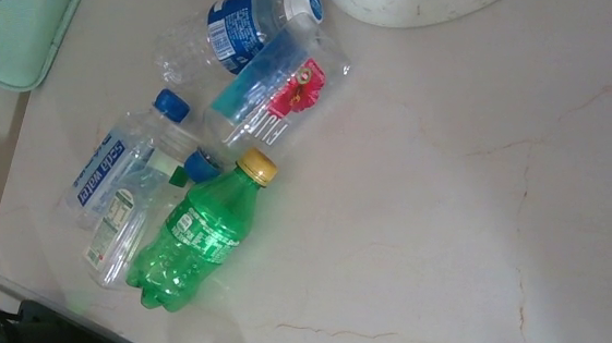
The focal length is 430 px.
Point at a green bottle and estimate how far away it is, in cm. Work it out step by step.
Pixel: (194, 242)
Edges: (142, 304), (264, 157)
Size in the image = sqrt((264 - 142)^2 + (304 - 157)^2) = 191 px
Actual size ≈ 15.8 cm
Depth = focal length * actual size / size in the image = 430 * 15.8 / 191 = 35.6 cm
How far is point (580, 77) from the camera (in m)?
0.262
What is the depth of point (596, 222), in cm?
24.5
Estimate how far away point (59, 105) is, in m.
0.589
